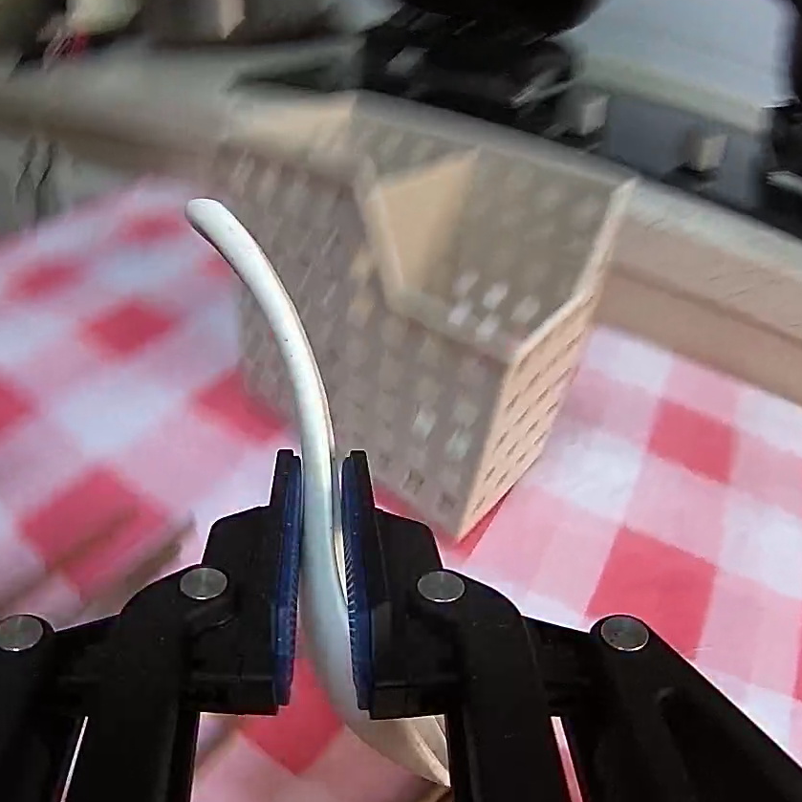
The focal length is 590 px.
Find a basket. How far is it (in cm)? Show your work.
Location: (444, 270)
Endpoints: (344, 448), (435, 130)
Apparent size = √((435 - 344)² + (448 - 130)²) = 331 px
Actual size ≈ 15.0 cm
Depth = focal length × actual size / apparent size = 590 × 15.0 / 331 = 26.7 cm
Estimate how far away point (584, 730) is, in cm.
5.9
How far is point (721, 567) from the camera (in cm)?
21.5
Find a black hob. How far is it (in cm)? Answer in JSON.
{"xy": [651, 137], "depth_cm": 47.9}
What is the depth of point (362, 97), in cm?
52.2
